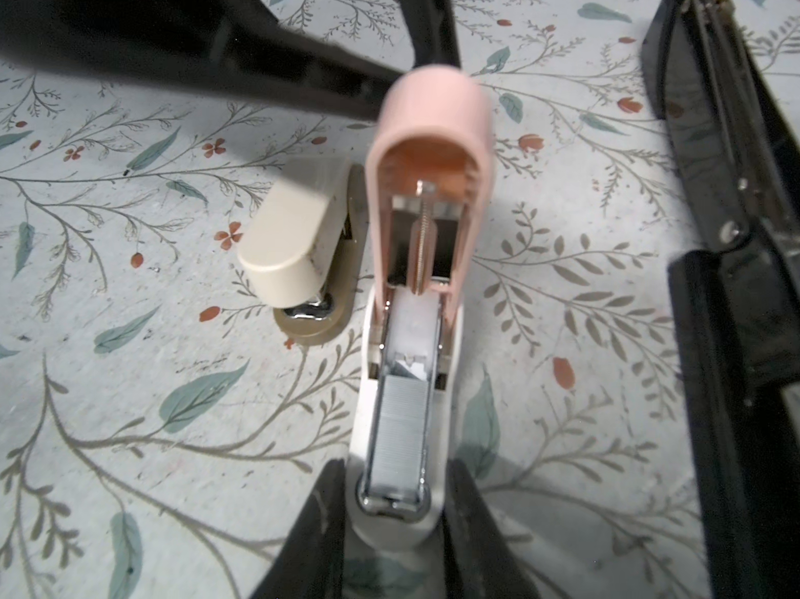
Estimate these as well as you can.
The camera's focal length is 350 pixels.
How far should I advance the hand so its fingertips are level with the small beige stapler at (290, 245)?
3 centimetres
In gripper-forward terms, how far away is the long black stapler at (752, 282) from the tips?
2 centimetres
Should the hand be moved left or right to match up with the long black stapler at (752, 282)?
right
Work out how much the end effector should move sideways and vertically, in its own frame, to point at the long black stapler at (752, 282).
right: 10 centimetres / up: 5 centimetres
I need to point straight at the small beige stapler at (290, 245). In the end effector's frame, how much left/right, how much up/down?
left: 3 centimetres / up: 5 centimetres
